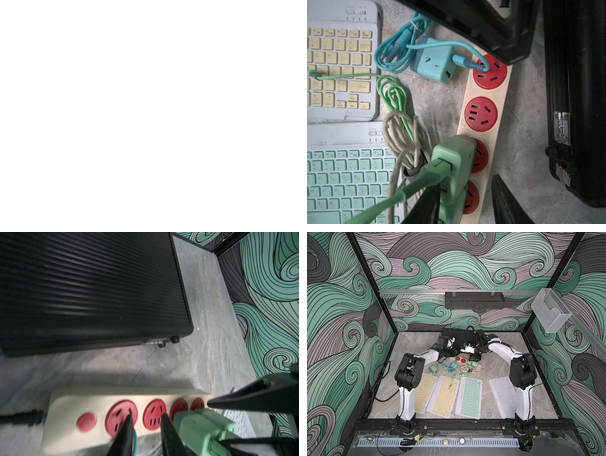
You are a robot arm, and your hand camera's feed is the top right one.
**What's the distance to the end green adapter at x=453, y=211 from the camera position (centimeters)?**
10.3 centimeters

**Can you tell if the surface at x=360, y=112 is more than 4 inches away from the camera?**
Yes

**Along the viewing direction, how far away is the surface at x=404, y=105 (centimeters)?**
17.3 centimeters

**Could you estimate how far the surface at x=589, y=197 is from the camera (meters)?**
0.110 meters

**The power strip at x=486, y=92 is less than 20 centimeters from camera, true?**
Yes

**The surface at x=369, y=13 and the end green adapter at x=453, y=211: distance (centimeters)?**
24.0 centimeters

